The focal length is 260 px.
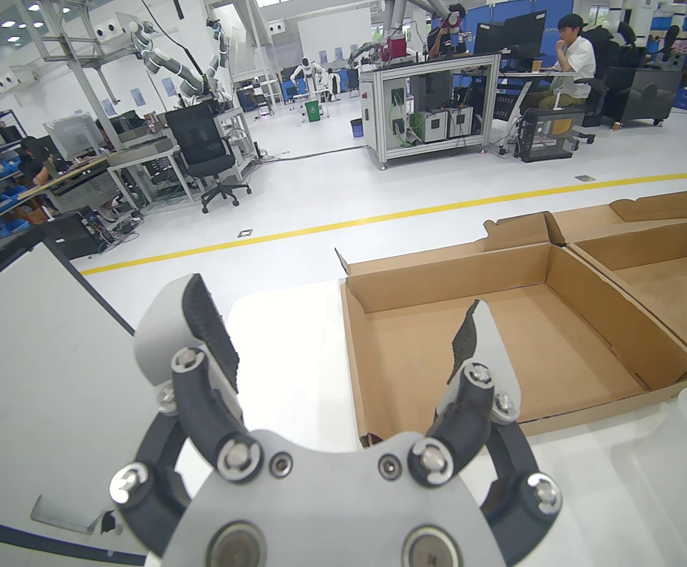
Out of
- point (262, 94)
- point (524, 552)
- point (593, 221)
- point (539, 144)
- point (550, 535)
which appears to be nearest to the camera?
point (524, 552)

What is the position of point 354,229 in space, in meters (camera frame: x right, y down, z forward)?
(0.157, -0.458, 2.046)

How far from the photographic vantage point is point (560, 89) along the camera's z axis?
2.329 metres

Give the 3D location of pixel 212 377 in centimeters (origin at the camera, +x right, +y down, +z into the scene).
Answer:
(-3.8, 2.8, 7.8)

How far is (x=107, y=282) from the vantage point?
2.122 metres

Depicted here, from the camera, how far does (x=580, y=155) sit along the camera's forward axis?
7.889 feet

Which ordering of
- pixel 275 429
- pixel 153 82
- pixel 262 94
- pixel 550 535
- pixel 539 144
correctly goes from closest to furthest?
pixel 550 535, pixel 275 429, pixel 539 144, pixel 153 82, pixel 262 94

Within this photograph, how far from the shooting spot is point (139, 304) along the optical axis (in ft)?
5.893

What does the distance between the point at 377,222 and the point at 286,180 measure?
171.7cm

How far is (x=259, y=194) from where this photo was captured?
119.15 inches

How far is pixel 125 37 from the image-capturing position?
296.4cm

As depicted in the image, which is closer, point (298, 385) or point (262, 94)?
point (298, 385)

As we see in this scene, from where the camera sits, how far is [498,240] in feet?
1.646

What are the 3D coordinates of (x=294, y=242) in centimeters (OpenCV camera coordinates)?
(-32.2, -35.6, 204.8)

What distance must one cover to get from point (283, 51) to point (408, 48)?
4105 millimetres

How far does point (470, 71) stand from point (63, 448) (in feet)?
12.964

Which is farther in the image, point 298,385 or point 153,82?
point 153,82

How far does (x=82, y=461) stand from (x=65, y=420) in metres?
0.067

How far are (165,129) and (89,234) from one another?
1566 mm

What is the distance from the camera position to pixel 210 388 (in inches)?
2.89

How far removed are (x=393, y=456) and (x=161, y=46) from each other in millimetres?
4653

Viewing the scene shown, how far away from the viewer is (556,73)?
82.96 inches

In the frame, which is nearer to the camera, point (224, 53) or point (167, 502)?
point (167, 502)
